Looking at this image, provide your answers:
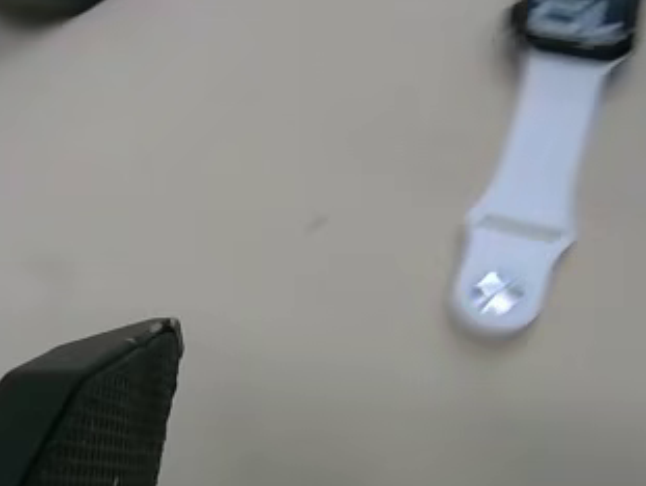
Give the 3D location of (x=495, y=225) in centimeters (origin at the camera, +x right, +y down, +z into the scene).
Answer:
(4.4, -0.4, 21.0)

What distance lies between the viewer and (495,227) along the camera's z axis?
0.209 metres

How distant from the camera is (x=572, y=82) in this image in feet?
0.779

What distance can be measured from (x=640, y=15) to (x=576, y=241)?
0.082 meters

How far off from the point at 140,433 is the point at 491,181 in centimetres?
14.9

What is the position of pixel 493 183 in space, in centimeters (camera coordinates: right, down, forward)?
(4.5, -1.6, 21.8)

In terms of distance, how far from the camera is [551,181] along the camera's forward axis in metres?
0.216

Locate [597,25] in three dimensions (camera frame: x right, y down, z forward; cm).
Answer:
(8.0, -6.4, 23.7)

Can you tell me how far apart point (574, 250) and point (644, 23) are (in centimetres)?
9.3

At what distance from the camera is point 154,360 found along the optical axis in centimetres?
9.5

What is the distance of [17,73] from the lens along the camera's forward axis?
10.59 inches

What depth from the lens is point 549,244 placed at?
20.4cm

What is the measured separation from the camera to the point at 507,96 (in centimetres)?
23.8

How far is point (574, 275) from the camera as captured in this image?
199mm

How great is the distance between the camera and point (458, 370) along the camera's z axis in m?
0.182
